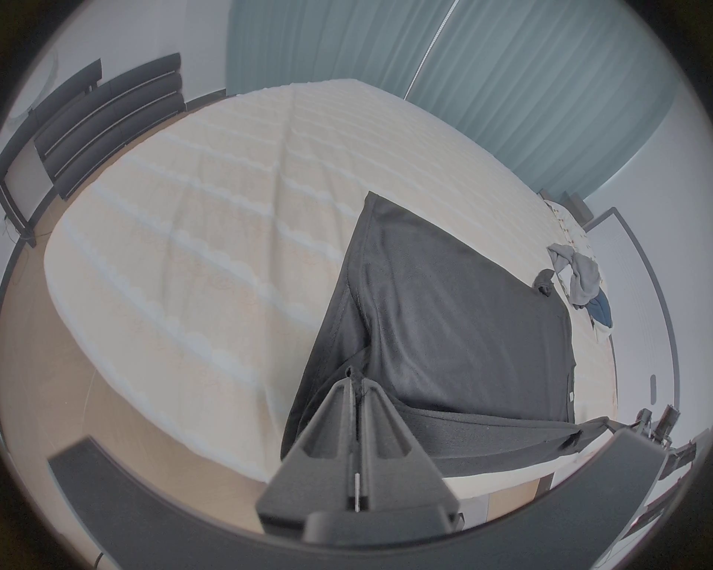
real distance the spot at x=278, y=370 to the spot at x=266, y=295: 0.067 m
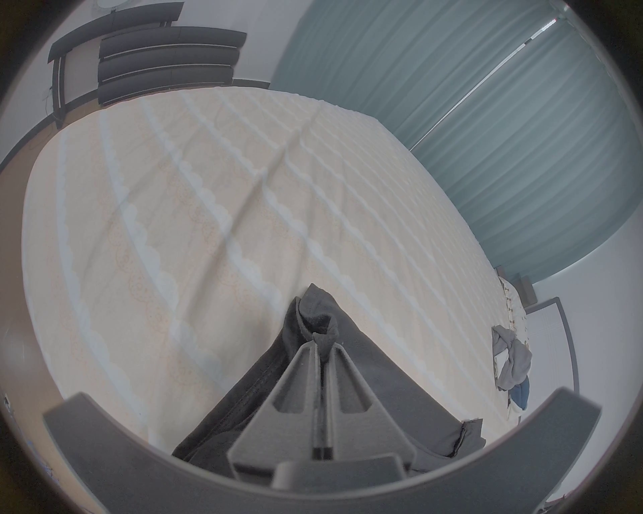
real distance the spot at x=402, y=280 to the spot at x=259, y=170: 0.269 m
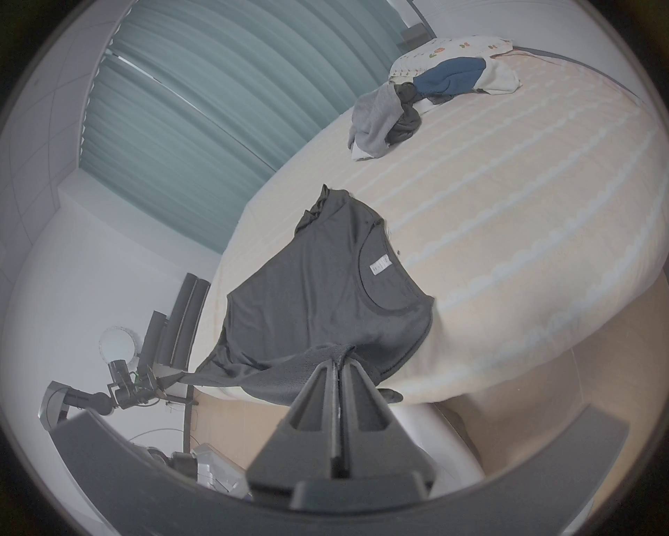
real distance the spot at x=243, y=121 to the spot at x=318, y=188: 1.391 m
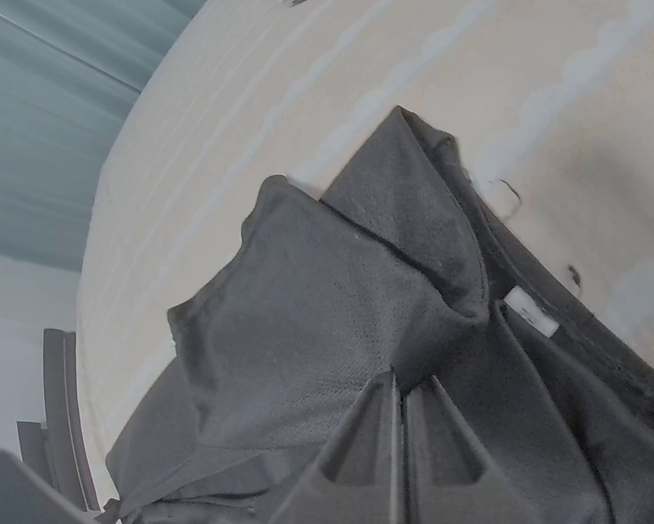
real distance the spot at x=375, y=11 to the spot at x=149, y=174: 0.441 m
